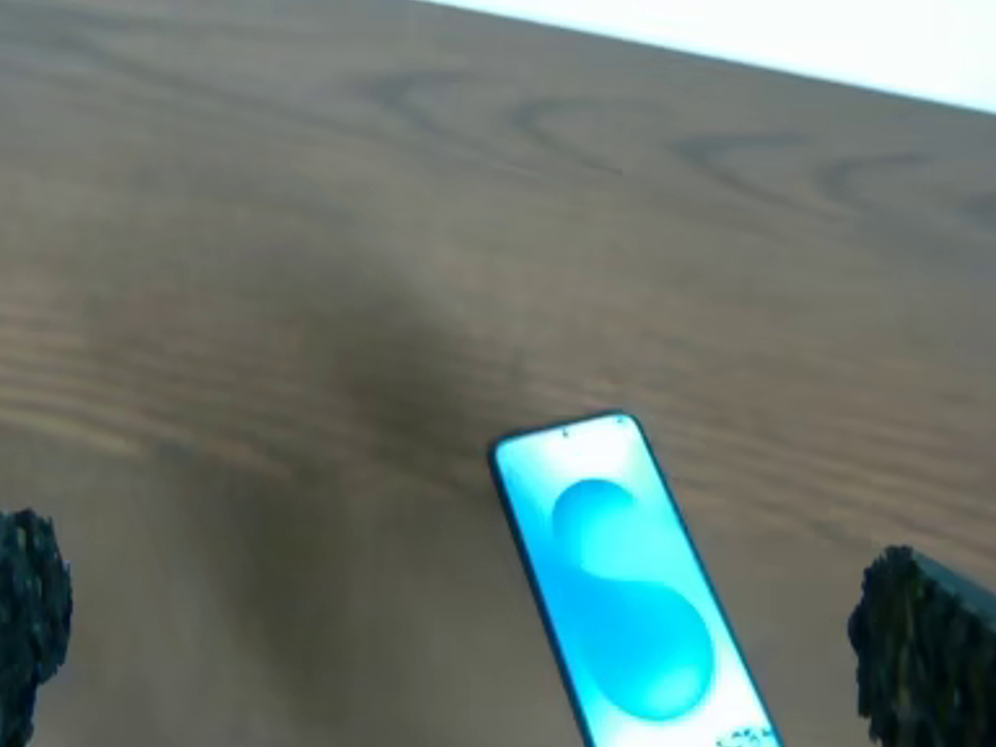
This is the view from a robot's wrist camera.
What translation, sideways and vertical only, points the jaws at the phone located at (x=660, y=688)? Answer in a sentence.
In the plane normal to the approach direction, the tool must move to align with the phone located at (x=660, y=688) by 7.8 centimetres to the right and 20.9 centimetres down.
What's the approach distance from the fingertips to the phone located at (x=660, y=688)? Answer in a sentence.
Moving straight along its axis, the tool tip reaches the level of the phone located at (x=660, y=688) after 15.9 centimetres.
